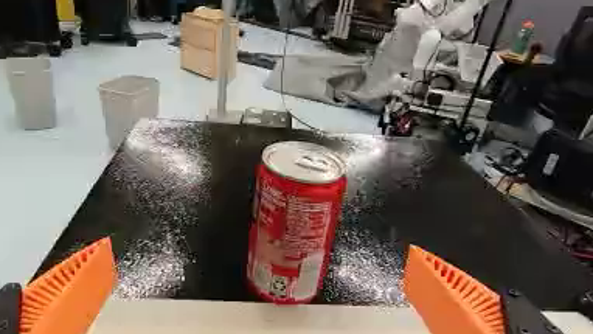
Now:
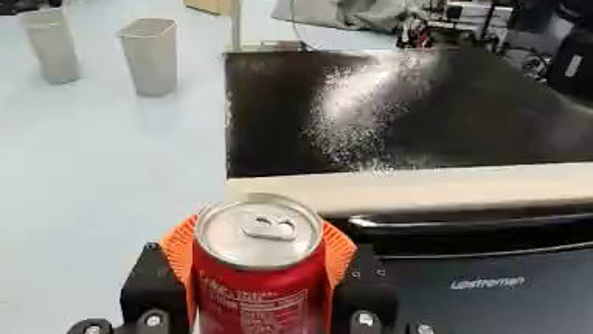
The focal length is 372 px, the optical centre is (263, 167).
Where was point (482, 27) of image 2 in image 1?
[461, 116]
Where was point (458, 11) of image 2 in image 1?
[439, 99]
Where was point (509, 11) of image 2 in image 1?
[489, 104]
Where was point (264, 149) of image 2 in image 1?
hidden
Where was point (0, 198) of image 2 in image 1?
out of view
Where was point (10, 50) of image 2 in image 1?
out of view
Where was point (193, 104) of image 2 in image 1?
hidden
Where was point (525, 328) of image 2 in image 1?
out of view
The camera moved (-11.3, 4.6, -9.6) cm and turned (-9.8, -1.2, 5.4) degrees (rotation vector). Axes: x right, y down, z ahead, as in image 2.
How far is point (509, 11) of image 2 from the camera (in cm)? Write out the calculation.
Same point in image 1: (489, 104)
Lens distortion: small
Without the rotation = (489, 104) rotated by (9.8, 1.2, -5.4) degrees = (501, 11)
Disparity in x = 501 - 509 = -8 px, too small to triangulate
Depth ≈ 205.6 cm
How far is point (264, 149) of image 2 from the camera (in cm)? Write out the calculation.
Same point in image 1: hidden, so can't triangulate
Depth ≈ 40.7 cm
